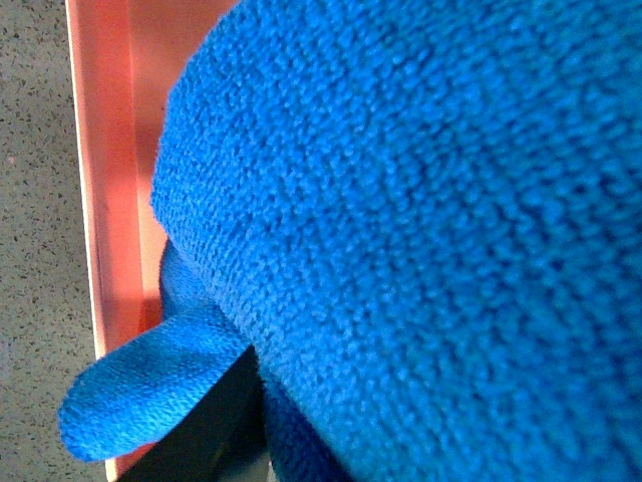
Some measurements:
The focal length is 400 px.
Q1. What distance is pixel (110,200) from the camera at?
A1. 0.177 m.

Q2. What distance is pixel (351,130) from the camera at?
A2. 0.061 m.

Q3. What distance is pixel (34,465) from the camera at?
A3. 0.265 m.

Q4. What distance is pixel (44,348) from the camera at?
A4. 0.252 m.

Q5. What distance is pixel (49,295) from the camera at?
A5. 0.248 m.

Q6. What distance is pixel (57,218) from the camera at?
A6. 0.241 m.

